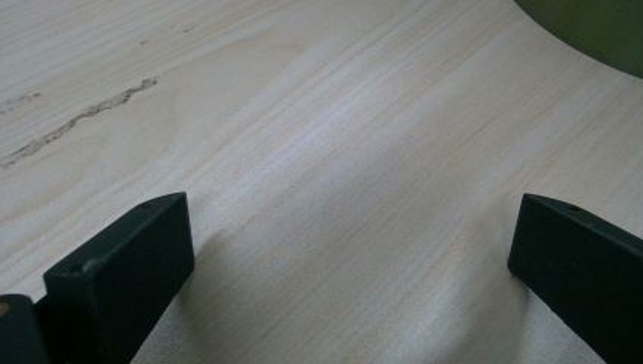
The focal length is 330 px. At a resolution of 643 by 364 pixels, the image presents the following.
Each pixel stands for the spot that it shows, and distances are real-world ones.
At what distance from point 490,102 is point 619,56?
6.0 centimetres

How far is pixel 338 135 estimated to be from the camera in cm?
12.3

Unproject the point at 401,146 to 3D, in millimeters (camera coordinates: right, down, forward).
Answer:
(29, -13, 121)

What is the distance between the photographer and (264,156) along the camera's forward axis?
11.9cm

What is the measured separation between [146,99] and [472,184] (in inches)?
5.04

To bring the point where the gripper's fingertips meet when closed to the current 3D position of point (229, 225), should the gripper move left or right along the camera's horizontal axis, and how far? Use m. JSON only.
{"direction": "left", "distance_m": 0.040}

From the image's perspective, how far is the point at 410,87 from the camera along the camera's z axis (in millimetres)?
134

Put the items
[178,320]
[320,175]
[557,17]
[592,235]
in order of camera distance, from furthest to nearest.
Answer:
[557,17]
[320,175]
[178,320]
[592,235]

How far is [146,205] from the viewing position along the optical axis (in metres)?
0.077

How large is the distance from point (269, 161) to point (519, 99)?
0.102 meters

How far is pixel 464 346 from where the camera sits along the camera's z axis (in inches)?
3.61

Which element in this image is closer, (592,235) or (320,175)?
(592,235)

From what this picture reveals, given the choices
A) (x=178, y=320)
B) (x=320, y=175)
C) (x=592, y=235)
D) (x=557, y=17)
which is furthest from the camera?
(x=557, y=17)

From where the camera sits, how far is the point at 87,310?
54 millimetres

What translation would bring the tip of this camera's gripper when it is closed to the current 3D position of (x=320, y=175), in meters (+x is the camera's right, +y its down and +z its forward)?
(-0.010, -0.010, 0.002)

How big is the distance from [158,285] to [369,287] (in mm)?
58

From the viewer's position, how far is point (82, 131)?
123 mm

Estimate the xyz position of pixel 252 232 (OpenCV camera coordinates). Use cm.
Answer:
(-2.2, 1.6, 10.6)

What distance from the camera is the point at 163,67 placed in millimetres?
138

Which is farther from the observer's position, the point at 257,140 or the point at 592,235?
the point at 257,140

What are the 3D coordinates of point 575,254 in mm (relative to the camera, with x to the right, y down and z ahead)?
(55, 16, 71)

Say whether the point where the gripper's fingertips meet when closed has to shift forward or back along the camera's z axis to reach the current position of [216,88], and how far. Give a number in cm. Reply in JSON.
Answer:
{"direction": "forward", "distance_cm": 1.9}

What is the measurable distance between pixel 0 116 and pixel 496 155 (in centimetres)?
18.9

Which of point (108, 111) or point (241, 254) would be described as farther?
point (108, 111)

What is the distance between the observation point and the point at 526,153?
120 millimetres

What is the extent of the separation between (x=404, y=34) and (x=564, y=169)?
0.281 ft

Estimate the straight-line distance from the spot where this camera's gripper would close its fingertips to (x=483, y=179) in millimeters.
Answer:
48
